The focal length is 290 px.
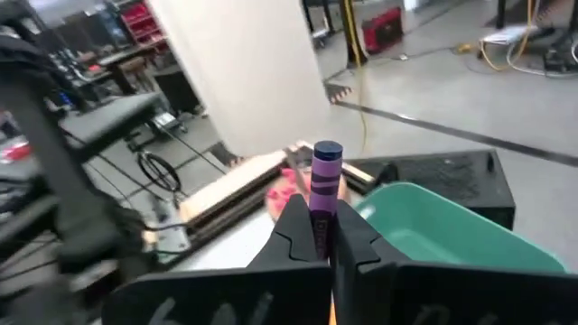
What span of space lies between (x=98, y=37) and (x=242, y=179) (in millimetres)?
3206

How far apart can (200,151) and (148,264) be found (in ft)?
8.224

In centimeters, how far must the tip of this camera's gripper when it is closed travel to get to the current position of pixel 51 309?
18.2

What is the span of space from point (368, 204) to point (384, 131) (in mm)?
1962

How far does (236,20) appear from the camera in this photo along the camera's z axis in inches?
10.79

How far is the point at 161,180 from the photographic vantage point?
58.59 inches

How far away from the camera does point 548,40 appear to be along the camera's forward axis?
239.7 cm

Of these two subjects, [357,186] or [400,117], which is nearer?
[357,186]

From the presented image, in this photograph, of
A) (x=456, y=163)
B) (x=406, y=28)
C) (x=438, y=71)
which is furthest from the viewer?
(x=406, y=28)

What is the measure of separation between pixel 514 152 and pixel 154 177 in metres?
1.983

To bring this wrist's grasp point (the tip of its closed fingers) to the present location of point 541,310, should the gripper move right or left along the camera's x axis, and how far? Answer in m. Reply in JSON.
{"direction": "right", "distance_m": 0.022}

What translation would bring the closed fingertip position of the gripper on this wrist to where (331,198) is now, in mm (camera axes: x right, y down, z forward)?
(2, -8, -19)

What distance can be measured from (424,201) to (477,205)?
1.578ft

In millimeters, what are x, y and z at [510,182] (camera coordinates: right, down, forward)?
(1120, 101, 1485)

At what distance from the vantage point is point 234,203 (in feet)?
1.889

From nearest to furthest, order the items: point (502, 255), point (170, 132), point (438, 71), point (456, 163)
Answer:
point (502, 255)
point (456, 163)
point (438, 71)
point (170, 132)

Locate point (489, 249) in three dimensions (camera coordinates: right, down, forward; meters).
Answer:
(0.208, 0.092, 0.307)

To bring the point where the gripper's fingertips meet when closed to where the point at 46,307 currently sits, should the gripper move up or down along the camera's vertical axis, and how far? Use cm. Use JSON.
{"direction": "down", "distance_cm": 6.8}

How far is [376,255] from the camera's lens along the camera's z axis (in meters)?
0.064

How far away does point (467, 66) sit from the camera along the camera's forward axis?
2.656 metres

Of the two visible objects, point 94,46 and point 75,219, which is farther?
point 94,46

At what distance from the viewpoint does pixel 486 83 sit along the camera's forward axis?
233.3cm

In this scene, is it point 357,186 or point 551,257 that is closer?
point 551,257

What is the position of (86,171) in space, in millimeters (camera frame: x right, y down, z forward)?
(-315, 12, 443)

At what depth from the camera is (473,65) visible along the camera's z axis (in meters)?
2.635

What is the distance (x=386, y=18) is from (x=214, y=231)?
3.760 meters

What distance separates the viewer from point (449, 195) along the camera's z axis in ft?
2.578
